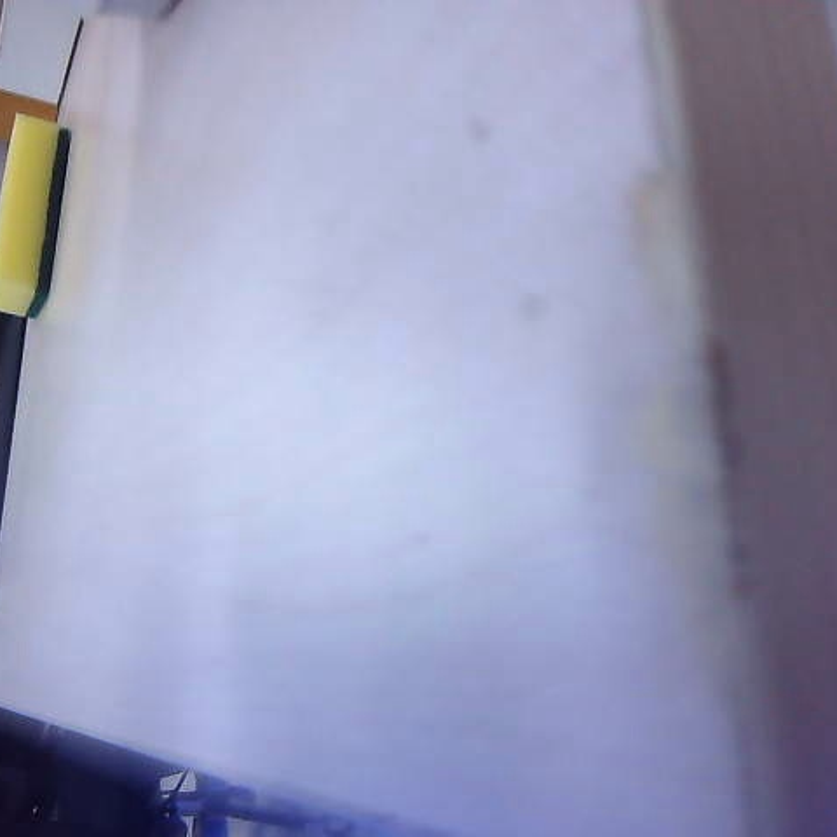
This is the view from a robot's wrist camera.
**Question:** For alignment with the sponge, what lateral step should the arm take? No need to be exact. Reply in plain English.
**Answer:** 18 centimeters to the left to line up with the sponge.

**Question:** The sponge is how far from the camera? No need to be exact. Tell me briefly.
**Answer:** 45 centimeters, roughly.

